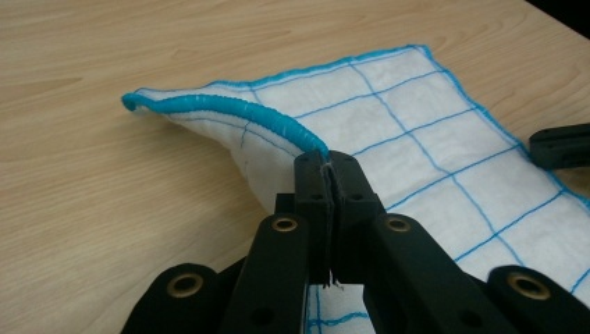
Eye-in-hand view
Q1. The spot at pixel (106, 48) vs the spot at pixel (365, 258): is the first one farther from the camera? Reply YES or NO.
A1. YES

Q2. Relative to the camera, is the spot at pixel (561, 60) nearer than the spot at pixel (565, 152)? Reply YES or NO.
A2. NO

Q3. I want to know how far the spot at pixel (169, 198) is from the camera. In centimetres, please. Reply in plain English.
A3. The camera is 17 cm from the spot at pixel (169, 198).

